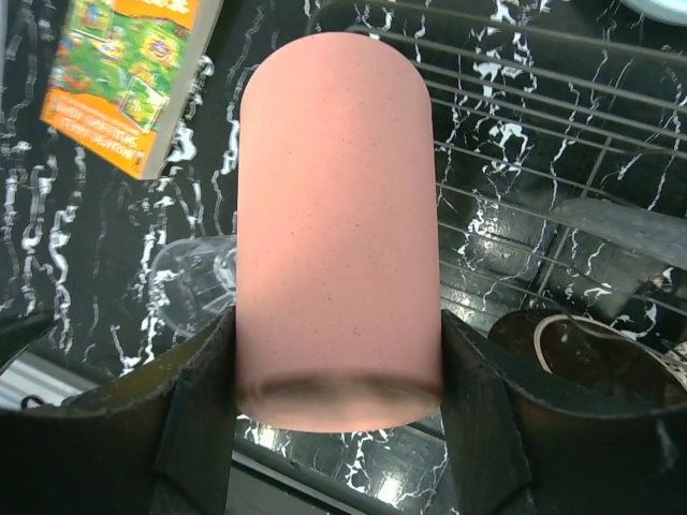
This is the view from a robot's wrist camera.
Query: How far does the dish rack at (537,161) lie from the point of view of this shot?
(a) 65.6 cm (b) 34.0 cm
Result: b
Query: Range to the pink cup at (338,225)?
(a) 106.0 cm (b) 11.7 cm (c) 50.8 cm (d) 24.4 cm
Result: b
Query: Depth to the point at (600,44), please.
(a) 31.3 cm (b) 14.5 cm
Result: a
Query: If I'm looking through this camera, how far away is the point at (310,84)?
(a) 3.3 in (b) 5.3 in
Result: b
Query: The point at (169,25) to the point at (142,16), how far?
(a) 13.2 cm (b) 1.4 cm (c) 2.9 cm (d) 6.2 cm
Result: c
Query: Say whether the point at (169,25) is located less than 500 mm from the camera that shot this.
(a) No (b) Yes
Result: b
